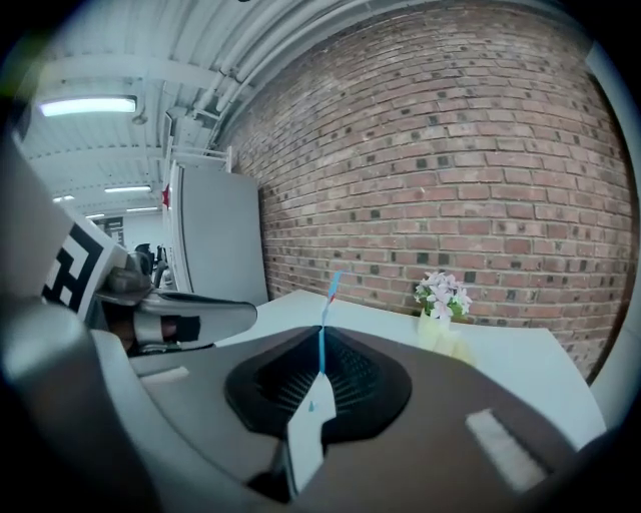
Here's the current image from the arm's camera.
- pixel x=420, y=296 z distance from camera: 450 mm
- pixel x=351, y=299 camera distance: 713 mm
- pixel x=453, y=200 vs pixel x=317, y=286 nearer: Pixel x=453, y=200
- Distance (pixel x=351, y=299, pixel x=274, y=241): 636 mm
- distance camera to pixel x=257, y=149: 1011 mm
